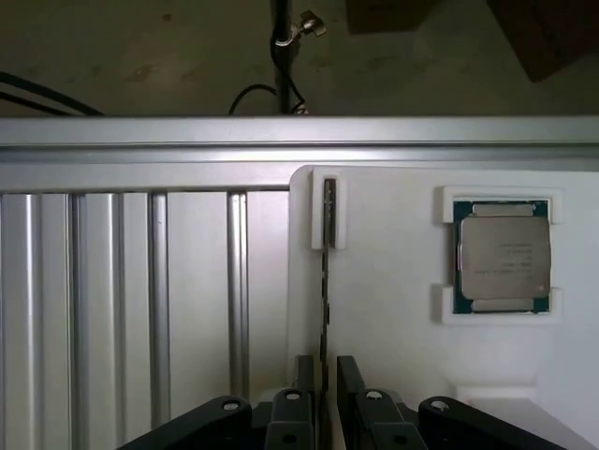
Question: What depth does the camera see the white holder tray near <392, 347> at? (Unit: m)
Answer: ~0.178 m

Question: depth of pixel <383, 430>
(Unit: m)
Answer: ~0.084 m

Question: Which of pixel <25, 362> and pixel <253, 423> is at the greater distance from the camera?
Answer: pixel <25, 362>

